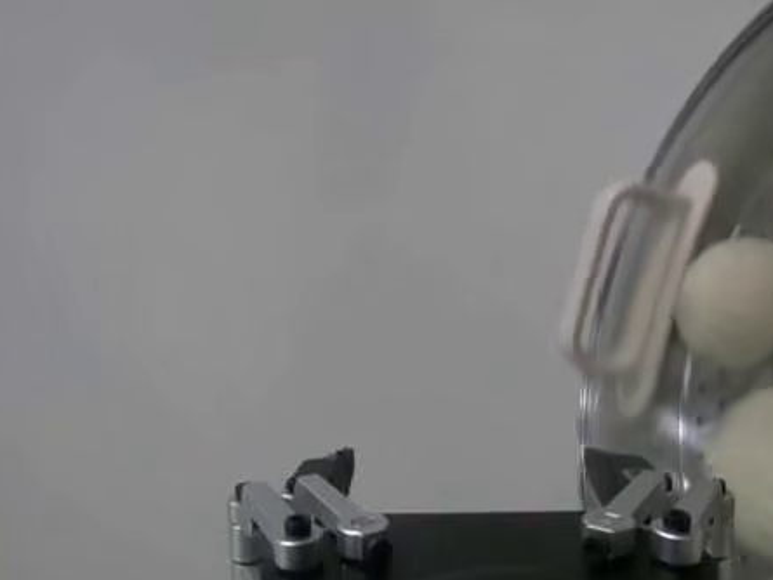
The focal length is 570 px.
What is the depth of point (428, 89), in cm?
56.4
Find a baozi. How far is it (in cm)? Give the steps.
Pixel: (737, 297)
Edge pixels: (719, 363), (753, 239)
Size in pixels = √((753 - 719)² + (363 - 239)²) = 129 px
True size ≈ 7.4 cm
Distance from the camera = focal length × true size / size in pixels = 570 × 7.4 / 129 = 32.7 cm
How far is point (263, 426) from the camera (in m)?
0.60
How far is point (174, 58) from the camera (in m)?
0.56
